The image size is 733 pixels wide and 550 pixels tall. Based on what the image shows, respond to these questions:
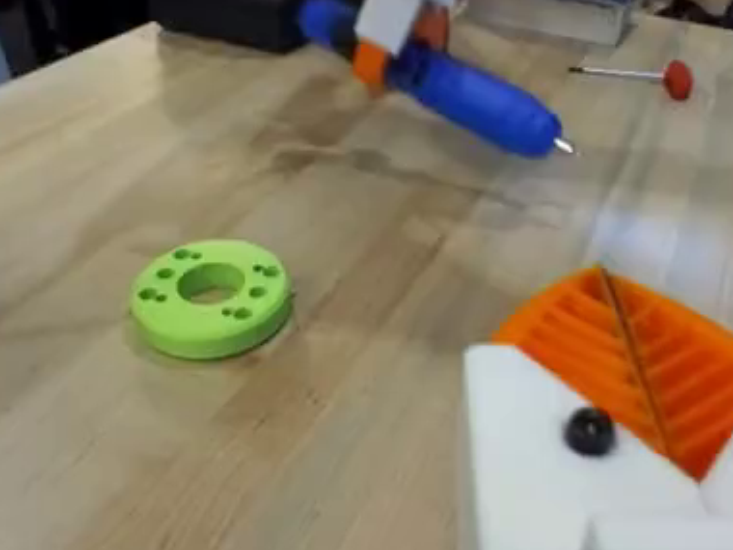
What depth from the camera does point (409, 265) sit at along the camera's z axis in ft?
1.516

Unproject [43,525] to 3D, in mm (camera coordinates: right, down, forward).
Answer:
(-138, 108, 318)

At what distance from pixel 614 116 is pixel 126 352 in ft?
1.567

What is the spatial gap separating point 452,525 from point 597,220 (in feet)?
0.911

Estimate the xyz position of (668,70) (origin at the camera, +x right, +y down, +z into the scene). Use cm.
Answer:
(30.4, -20.6, 68.0)

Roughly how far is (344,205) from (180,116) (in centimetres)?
19.9

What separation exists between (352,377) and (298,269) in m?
0.102

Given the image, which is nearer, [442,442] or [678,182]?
[442,442]

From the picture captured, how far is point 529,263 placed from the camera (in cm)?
46.4

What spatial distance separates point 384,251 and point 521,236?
10.0 centimetres

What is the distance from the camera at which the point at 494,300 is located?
17.17 inches

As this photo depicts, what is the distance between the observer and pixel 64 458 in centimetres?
34.6

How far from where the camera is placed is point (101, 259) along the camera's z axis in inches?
18.36

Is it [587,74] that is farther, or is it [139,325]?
[587,74]

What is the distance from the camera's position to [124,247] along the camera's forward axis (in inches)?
18.73

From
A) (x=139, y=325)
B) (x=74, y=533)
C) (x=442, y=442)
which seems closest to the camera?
(x=74, y=533)

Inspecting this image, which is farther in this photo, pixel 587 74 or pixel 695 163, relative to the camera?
pixel 587 74

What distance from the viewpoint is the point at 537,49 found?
77.5 centimetres

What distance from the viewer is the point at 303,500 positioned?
0.326 m

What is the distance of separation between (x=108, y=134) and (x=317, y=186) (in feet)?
0.619

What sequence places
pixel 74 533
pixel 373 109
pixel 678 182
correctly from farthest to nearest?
pixel 373 109 > pixel 678 182 > pixel 74 533

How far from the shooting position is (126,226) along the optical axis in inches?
19.51

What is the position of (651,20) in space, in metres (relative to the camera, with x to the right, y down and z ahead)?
(0.364, -0.326, 0.866)
